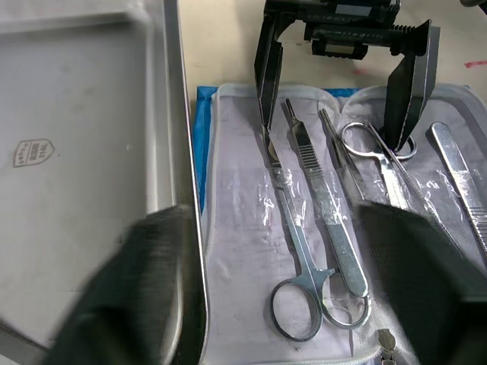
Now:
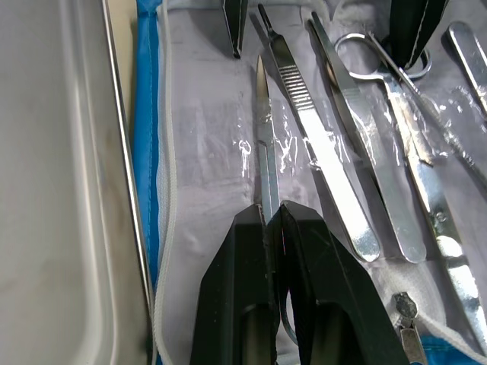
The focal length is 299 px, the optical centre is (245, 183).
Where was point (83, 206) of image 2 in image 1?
hidden
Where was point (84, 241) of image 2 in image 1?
hidden
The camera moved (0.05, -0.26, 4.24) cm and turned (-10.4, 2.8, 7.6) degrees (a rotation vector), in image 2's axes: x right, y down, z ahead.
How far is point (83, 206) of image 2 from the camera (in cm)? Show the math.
In image 1: hidden, so can't triangulate
Estimated depth ≈ 10.6 cm
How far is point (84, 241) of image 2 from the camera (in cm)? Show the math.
In image 1: hidden, so can't triangulate
Estimated depth ≈ 10.2 cm
